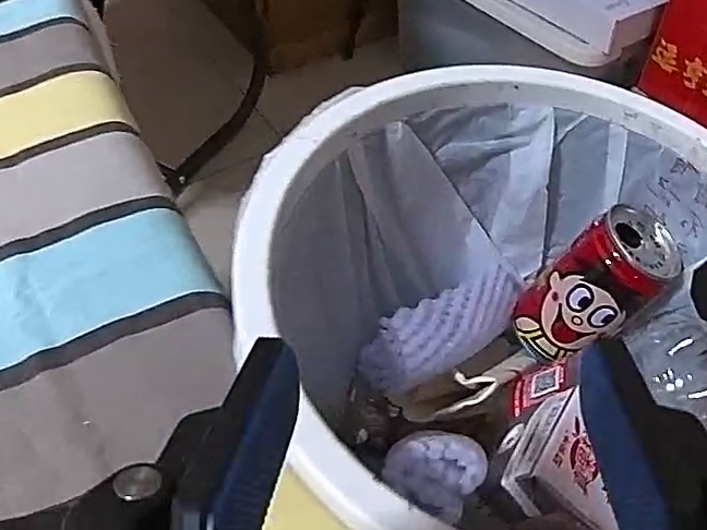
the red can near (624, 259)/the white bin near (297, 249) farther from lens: the red can
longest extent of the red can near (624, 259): 4 inches
